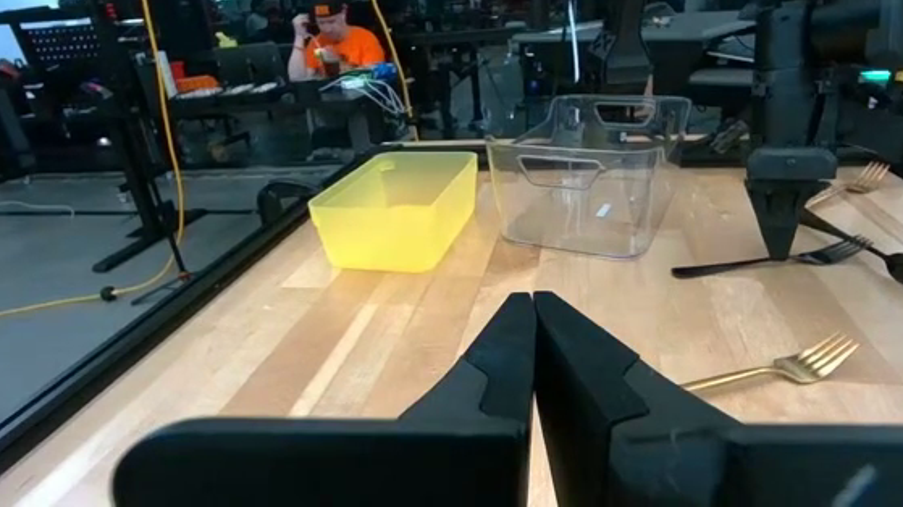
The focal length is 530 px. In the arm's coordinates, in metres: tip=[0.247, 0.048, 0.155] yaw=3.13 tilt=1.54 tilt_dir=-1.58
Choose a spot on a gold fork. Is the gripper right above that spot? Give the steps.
Gold fork: pixel (806, 367)
Spot straight below the gripper: below the picture
Offset right in the picture ≈ 0.191 m
Offset up in the picture ≈ 0.180 m
Picture right, in the arm's axes = (cos(yaw), sin(yaw)) = (cos(3.13), sin(3.13)) = (-1.000, 0.012)
Picture up, in the arm's axes = (-sin(yaw), cos(yaw)) = (-0.012, -1.000)
Move = offset right · picture right + offset up · picture up = 0.191 · (-1.000, 0.012) + 0.180 · (-0.012, -1.000) = (-0.193, -0.178) m
New position = tip + move = (0.247, 0.048) + (-0.193, -0.178) = (0.054, -0.130) m
Distance to move = √((-0.193)² + (-0.178)²) = 0.263 m
Lined up (within 0.02 m)? 0.263 ≥ 0.02, so no
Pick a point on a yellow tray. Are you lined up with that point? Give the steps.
Yellow tray: pixel (390, 213)
Spot straight below the gripper: below the picture
Offset right in the picture ≈ -0.096 m
Offset up in the picture ≈ 0.342 m
Picture right, in the arm's axes = (cos(yaw), sin(yaw)) = (cos(3.13), sin(3.13)) = (-1.000, 0.012)
Picture up, in the arm's axes = (-sin(yaw), cos(yaw)) = (-0.012, -1.000)
Move = offset right · picture right + offset up · picture up = -0.096 · (-1.000, 0.012) + 0.342 · (-0.012, -1.000) = (0.092, -0.343) m
New position = tip + move = (0.247, 0.048) + (0.092, -0.343) = (0.339, -0.295) m
Distance to move = √(0.092² + (-0.343)²) = 0.355 m
Lined up (within 0.02 m)? 0.355 ≥ 0.02, so no
